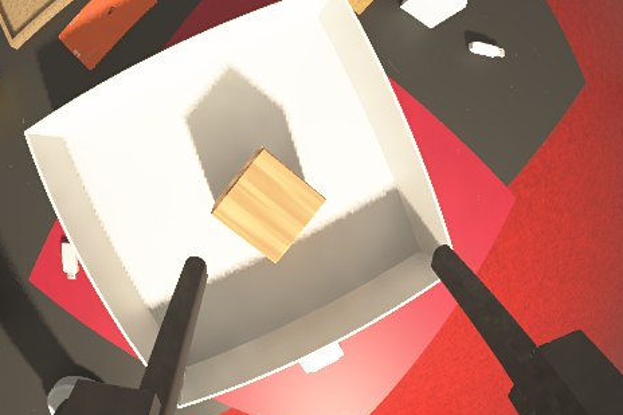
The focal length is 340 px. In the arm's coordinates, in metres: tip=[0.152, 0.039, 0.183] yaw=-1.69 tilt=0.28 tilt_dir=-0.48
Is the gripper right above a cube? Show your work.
Cube: pixel (267, 204)
Going straight down, the gripper lands at: (280, 215)
Error right in the image ≈ -0.009 m
Error up in the image ≈ 0.007 m
Image right, in the arm's axes = (cos(yaw), sin(yaw)) = (cos(-1.69), sin(-1.69)) = (-0.119, -0.993)
Image up, in the arm's axes = (-sin(yaw), cos(yaw)) = (0.993, -0.119)
Move = error right × image right + error up × image up = -0.009 × (-0.119, -0.993) + 0.007 × (0.993, -0.119) = (0.008, 0.008) m
Target = tip + move = (0.152, 0.039) + (0.008, 0.008) = (0.160, 0.047) m
Distance to move = √(0.008² + 0.008²) = 0.011 m
Lined up (within 0.02 m)? 0.011 < 0.02, so yes
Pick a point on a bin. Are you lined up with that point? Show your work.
Bin: pixel (187, 147)
Going straight down, the gripper lands at: (280, 215)
Error right in the image ≈ -0.068 m
Error up in the image ≈ 0.048 m
Image right, in the arm's axes = (cos(yaw), sin(yaw)) = (cos(-1.69), sin(-1.69)) = (-0.119, -0.993)
Image up, in the arm's axes = (-sin(yaw), cos(yaw)) = (0.993, -0.119)
Move = error right × image right + error up × image up = -0.068 × (-0.119, -0.993) + 0.048 × (0.993, -0.119) = (0.056, 0.062) m
Target = tip + move = (0.152, 0.039) + (0.056, 0.062) = (0.208, 0.101) m
Distance to move = √(0.056² + 0.062²) = 0.084 m
Lined up (within 0.02 m)? 0.084 ≥ 0.02, so no
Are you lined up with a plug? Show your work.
Plug: pixel (321, 359)
Going straight down, the gripper lands at: (280, 215)
Error right in the image ≈ 0.044 m
Error up in the image ≈ -0.150 m
Image right, in the arm's axes = (cos(yaw), sin(yaw)) = (cos(-1.69), sin(-1.69)) = (-0.119, -0.993)
Image up, in the arm's axes = (-sin(yaw), cos(yaw)) = (0.993, -0.119)
Move = error right × image right + error up × image up = 0.044 × (-0.119, -0.993) + (-0.150) × (0.993, -0.119) = (-0.154, -0.026) m
Target = tip + move = (0.152, 0.039) + (-0.154, -0.026) = (-0.002, 0.013) m
Distance to move = √((-0.154)² + (-0.026)²) = 0.156 m
Lined up (within 0.02 m)? 0.156 ≥ 0.02, so no
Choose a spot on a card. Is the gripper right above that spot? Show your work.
Card: pixel (106, 19)
Going straight down, the gripper lands at: (280, 215)
Error right in the image ≈ -0.146 m
Error up in the image ≈ 0.166 m
Image right, in the arm's axes = (cos(yaw), sin(yaw)) = (cos(-1.69), sin(-1.69)) = (-0.119, -0.993)
Image up, in the arm's axes = (-sin(yaw), cos(yaw)) = (0.993, -0.119)
Move = error right × image right + error up × image up = -0.146 × (-0.119, -0.993) + 0.166 × (0.993, -0.119) = (0.182, 0.125) m
Target = tip + move = (0.152, 0.039) + (0.182, 0.125) = (0.334, 0.164) m
Distance to move = √(0.182² + 0.125²) = 0.221 m
Lined up (within 0.02 m)? 0.221 ≥ 0.02, so no
